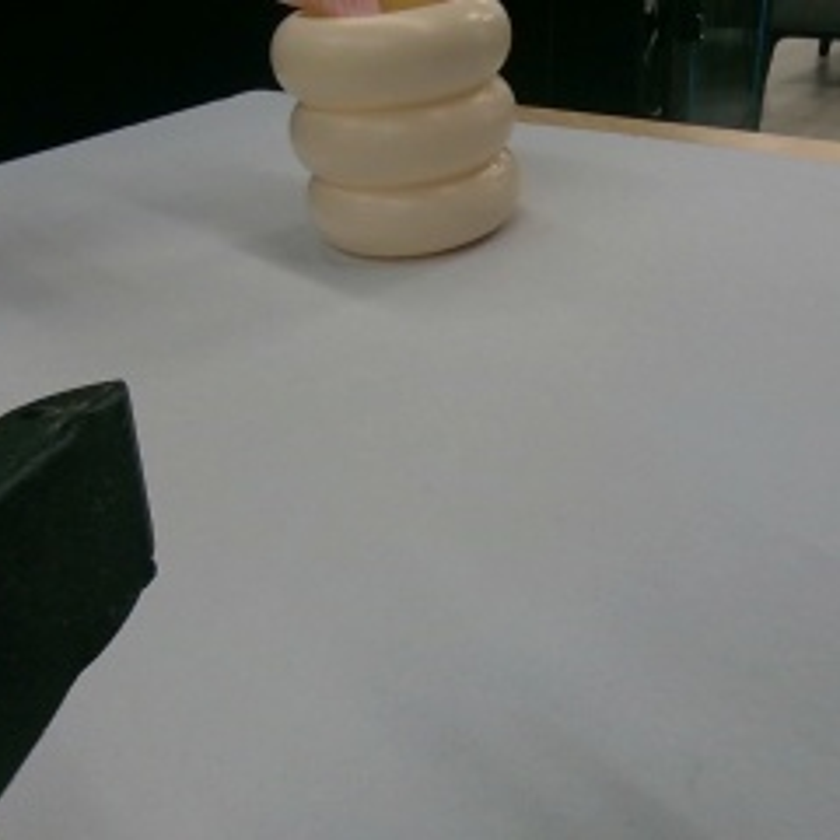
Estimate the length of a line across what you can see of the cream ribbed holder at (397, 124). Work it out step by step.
Real span: about 9.5 cm
Edges: (292, 132), (512, 122)
Apparent span = sqrt((512 - 292)^2 + (132 - 122)^2) = 220 px
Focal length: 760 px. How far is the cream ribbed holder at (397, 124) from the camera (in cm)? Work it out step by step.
Distance = focal length * real span / apparent span = 760 * 9.5 / 220 = 32.8 cm
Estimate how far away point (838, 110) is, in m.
2.83
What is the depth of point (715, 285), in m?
0.29
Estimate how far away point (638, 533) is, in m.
0.19
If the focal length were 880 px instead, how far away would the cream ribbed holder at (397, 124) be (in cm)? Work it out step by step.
Distance = focal length * real span / apparent span = 880 * 9.5 / 220 = 38.0 cm
